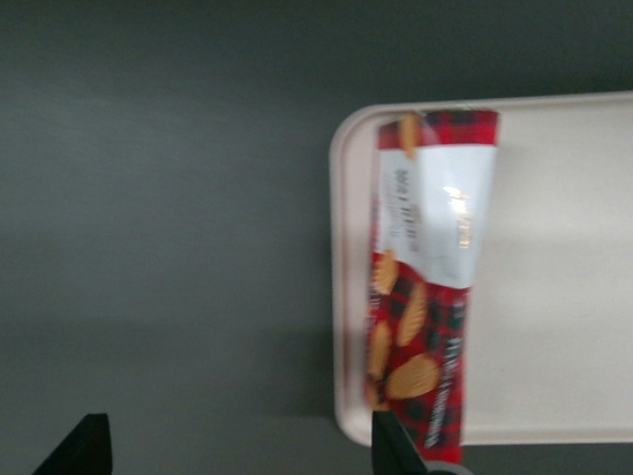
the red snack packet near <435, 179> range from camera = 20.7 cm
